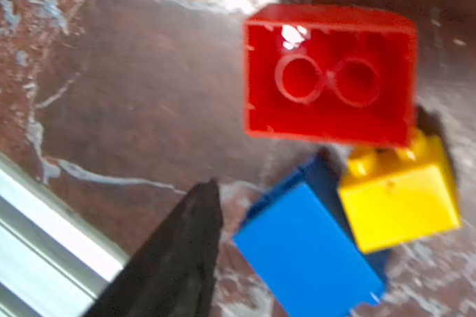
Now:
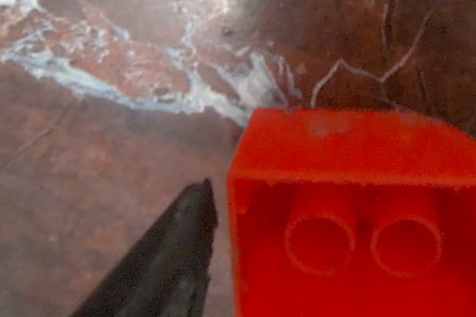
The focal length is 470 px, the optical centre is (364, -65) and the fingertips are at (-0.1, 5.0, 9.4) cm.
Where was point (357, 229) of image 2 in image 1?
[323, 67]
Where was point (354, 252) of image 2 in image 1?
[321, 85]
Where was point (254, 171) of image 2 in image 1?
[258, 21]
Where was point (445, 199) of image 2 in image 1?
[379, 44]
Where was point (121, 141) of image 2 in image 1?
[180, 33]
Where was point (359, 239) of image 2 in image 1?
[324, 75]
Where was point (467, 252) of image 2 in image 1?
[394, 85]
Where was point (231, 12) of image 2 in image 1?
out of view
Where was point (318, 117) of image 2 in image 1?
[307, 10]
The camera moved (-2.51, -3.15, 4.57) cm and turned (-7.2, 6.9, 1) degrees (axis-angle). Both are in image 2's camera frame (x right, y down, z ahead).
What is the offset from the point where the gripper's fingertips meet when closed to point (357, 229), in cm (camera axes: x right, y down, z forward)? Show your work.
Same point in image 1: (323, 67)
Lens distortion: small
Without the rotation = (323, 67) rotated by (7.2, -6.9, -1) degrees = (269, 8)
Disparity in y = 8 - 229 = -221 px
Pixels from centre = 8 - (-65) = 73 px
Depth = (focal length × move down - pixels from centre × move ahead) / disparity = (470 × (-3.15) - 73 × 4.57) / (-221) = (-1480.5 - 333.61) / (-221) = -1814.11 / (-221) = 8.2 cm
Right of the camera ≈ -0.1 cm
Down from the camera ≈ 4.8 cm
From the fingertips = (right, down, depth) - fingertips = (-0.1, 4.8, 8.2) - (-0.1, 5.0, 9.4) = (0.0, -0.2, -1.2) cm
Would the fingertips close on that exact spot? yes
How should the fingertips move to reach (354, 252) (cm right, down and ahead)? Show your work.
Same point in image 1: (321, 85)
Lens distortion: small
Without the rotation = (321, 85) rotated by (7.2, -6.9, -1) degrees = (267, 25)
Disparity in y = 25 - 252 = -227 px
Pixels from centre = 25 - (-65) = 90 px
Depth = (focal length × move down - pixels from centre × move ahead) / disparity = (470 × (-3.15) - 90 × 4.57) / (-227) = (-1480.5 - 411.3) / (-227) = -1891.8 / (-227) = 8.3 cm
Right of the camera ≈ -0.2 cm
Down from the camera ≈ 5.3 cm
From the fingertips = (right, down, depth) - fingertips = (-0.2, 5.3, 8.3) - (-0.1, 5.0, 9.4) = (-0.1, 0.3, -1.1) cm
Would the fingertips close on that exact spot? yes
